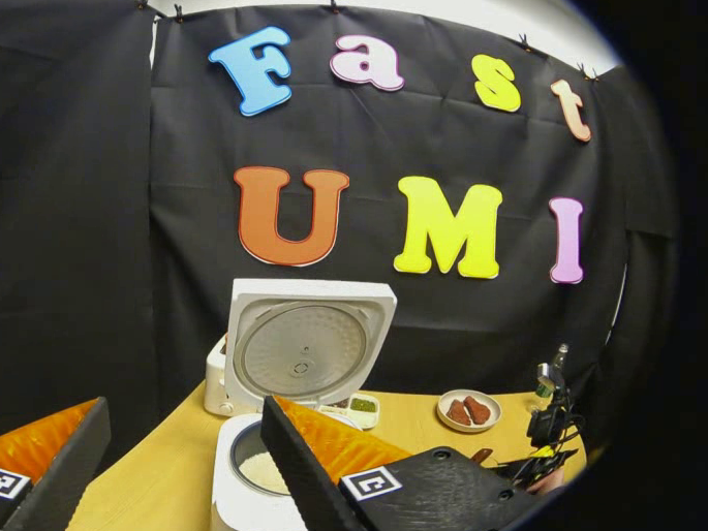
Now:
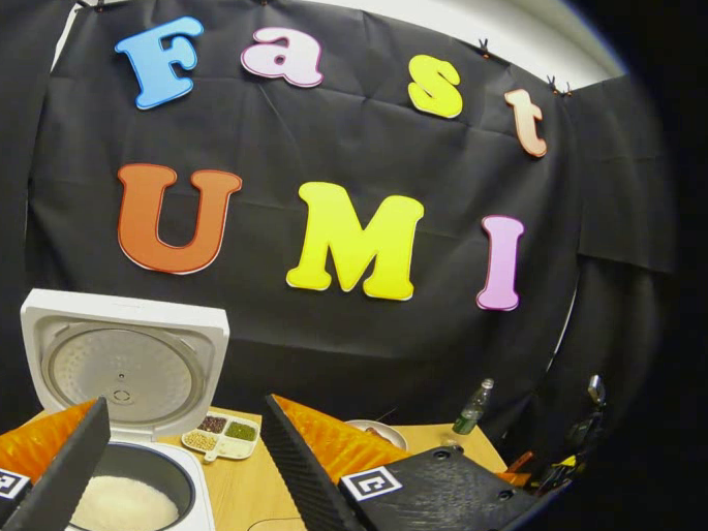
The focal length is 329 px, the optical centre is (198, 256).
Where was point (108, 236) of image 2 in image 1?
[229, 235]
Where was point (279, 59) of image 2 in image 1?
[363, 65]
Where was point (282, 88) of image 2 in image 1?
[371, 92]
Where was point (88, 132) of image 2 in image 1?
[198, 139]
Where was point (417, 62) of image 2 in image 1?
[477, 61]
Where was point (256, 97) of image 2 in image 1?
[350, 101]
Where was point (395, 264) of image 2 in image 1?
[482, 246]
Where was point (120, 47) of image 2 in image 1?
[213, 56]
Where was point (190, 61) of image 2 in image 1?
[284, 69]
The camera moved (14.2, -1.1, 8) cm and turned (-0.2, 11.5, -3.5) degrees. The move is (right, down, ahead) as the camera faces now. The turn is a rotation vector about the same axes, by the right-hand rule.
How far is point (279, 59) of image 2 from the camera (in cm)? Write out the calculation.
In image 1: (363, 65)
Lens distortion: too large to triangulate
Estimated depth ≈ 70.0 cm
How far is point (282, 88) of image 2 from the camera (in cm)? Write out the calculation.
In image 1: (371, 92)
Lens distortion: too large to triangulate
Estimated depth ≈ 70.6 cm
